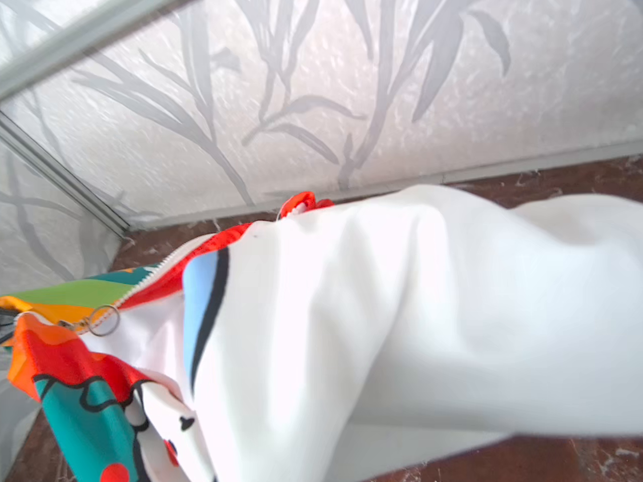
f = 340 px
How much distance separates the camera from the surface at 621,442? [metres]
Approximately 0.356 metres

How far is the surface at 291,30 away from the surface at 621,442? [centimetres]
Approximately 51.8 centimetres

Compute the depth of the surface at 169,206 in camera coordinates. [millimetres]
Approximately 749 millimetres

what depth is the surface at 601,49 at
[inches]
Approximately 17.2 inches

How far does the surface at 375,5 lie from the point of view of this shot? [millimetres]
Approximately 404 millimetres

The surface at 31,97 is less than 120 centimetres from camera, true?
Yep

